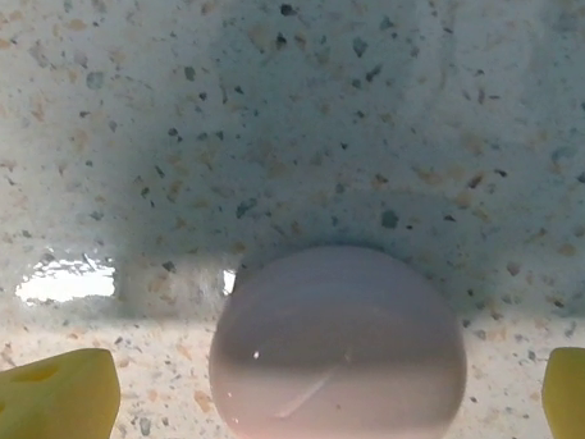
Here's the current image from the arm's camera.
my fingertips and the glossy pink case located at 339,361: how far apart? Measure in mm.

approx. 4 millimetres

